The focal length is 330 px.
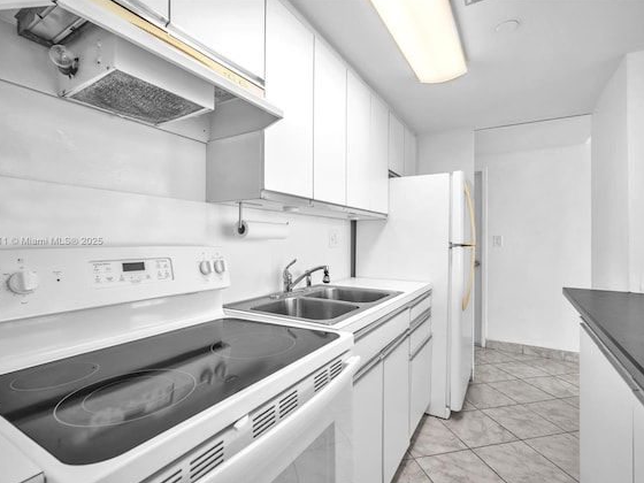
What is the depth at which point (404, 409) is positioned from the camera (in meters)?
1.82

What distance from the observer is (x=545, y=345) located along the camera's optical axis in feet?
12.1

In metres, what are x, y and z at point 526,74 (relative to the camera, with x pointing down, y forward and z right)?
(-1.10, 2.14, 1.35)

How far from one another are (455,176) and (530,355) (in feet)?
8.64

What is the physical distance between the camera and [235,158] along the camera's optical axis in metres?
1.34

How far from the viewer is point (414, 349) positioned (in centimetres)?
202

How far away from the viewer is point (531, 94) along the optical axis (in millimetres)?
2433

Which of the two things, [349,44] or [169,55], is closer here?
[169,55]

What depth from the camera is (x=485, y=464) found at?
1.88 meters

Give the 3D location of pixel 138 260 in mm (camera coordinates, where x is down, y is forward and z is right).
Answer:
(61, 1053, -592)

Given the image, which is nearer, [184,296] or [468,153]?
[184,296]

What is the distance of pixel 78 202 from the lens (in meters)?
0.98

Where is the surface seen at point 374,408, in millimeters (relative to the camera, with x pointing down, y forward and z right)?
(737, 1432, 231)

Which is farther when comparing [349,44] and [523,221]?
[523,221]

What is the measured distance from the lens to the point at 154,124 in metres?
1.20

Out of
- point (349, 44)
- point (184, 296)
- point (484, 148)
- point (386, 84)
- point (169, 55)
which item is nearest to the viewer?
point (169, 55)

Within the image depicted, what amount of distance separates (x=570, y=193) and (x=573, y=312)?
130 centimetres

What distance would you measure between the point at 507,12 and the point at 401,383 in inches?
76.7

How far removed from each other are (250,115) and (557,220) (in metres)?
3.78

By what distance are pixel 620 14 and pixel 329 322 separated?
2053 millimetres

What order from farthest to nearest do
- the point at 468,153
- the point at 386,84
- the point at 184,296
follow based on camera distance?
the point at 468,153, the point at 386,84, the point at 184,296

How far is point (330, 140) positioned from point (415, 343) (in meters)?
1.33

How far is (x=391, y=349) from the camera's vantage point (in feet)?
5.31
